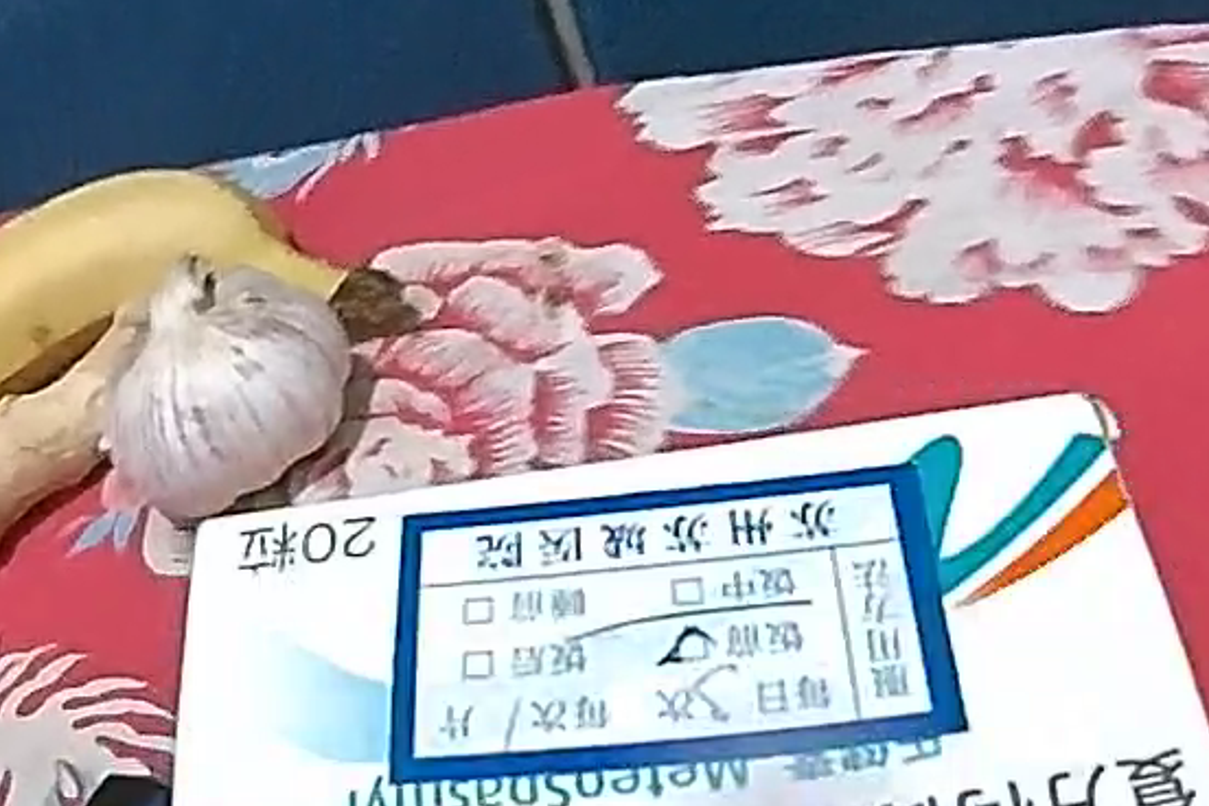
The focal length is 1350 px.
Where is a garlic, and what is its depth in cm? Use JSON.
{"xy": [233, 384], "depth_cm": 25.0}
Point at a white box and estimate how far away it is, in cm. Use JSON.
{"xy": [828, 710], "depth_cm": 10.7}
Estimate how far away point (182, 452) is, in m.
0.250
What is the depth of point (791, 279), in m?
0.279
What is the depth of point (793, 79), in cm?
33.0
